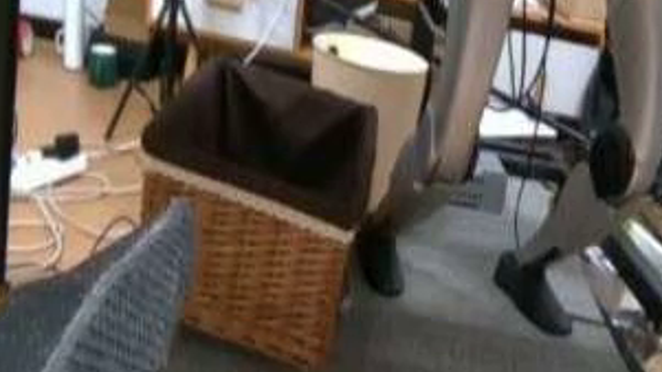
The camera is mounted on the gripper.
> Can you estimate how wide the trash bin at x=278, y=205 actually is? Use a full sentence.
The physical width of the trash bin at x=278, y=205 comes out to 0.29 metres.
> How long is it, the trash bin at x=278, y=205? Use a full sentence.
A ruler laid along the trash bin at x=278, y=205 would read about 0.44 metres.
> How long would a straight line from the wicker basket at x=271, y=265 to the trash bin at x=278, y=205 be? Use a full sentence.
The distance of the wicker basket at x=271, y=265 from the trash bin at x=278, y=205 is about 0.07 metres.
